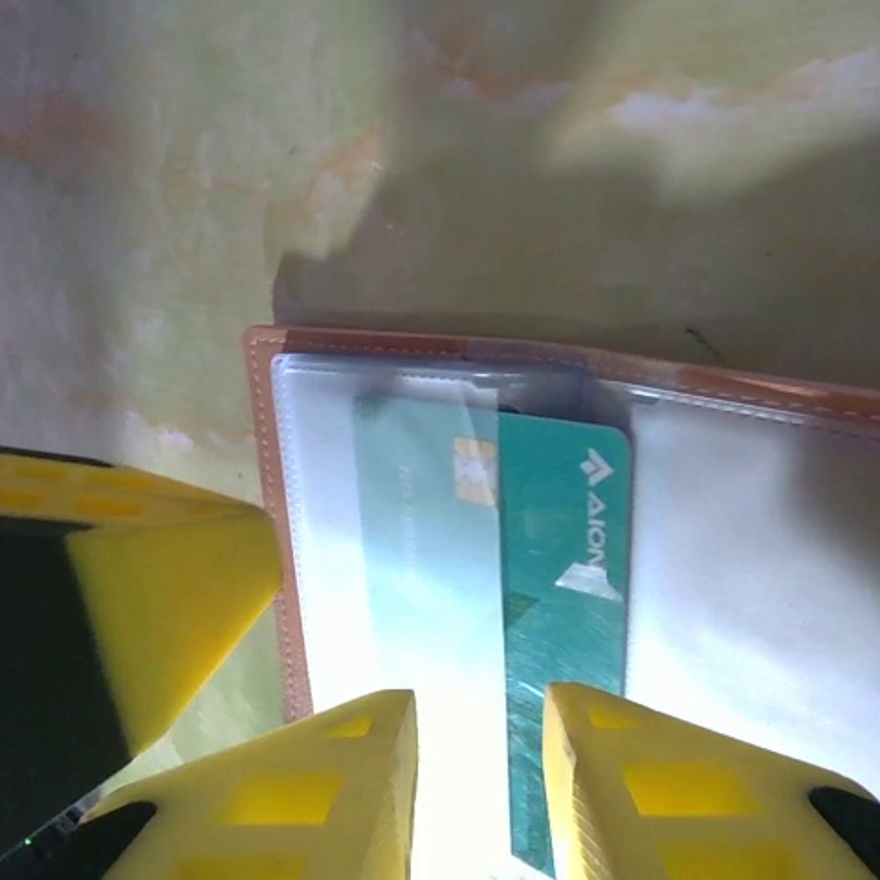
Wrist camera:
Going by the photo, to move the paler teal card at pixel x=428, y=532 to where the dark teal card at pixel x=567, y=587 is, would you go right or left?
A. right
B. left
A
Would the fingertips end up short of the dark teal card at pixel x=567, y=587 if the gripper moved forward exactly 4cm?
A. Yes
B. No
B
